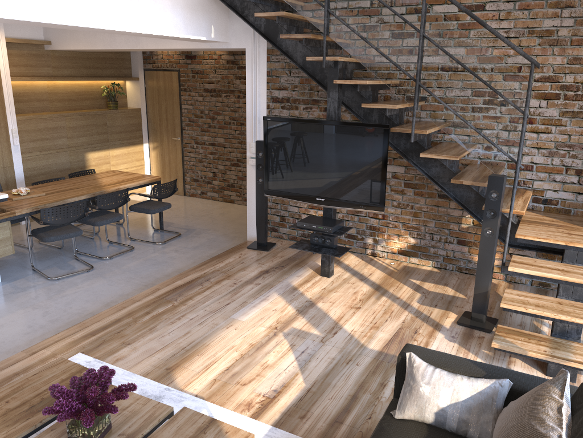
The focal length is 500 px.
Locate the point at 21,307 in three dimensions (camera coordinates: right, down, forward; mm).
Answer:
(-2484, 737, 4642)

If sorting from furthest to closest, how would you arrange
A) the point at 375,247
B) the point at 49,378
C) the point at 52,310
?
1. the point at 375,247
2. the point at 52,310
3. the point at 49,378

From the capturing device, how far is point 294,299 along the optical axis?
4.43 m

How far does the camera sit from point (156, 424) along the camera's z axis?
232 cm

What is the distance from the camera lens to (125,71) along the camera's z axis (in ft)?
27.9

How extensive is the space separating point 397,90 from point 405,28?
46 cm

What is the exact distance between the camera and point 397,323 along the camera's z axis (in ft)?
13.2

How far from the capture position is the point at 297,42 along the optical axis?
15.9 feet

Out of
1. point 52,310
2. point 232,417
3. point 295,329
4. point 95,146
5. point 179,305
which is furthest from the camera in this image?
point 95,146

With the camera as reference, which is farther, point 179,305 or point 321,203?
point 321,203

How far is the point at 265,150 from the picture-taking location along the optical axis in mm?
4726

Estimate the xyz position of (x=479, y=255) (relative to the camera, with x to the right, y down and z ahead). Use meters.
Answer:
(1.45, 0.22, 3.89)

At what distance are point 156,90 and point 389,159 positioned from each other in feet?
16.6

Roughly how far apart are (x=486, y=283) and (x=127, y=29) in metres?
3.69

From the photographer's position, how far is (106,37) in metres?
6.57

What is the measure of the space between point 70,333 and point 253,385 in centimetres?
170

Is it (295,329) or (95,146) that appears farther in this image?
(95,146)

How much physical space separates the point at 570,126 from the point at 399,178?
1.58 meters

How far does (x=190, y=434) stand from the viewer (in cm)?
224

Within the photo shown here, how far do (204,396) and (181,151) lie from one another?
622cm

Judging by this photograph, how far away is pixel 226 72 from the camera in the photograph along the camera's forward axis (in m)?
7.88

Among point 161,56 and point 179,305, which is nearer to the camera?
point 179,305

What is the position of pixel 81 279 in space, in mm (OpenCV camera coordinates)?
(-2198, 548, 5289)
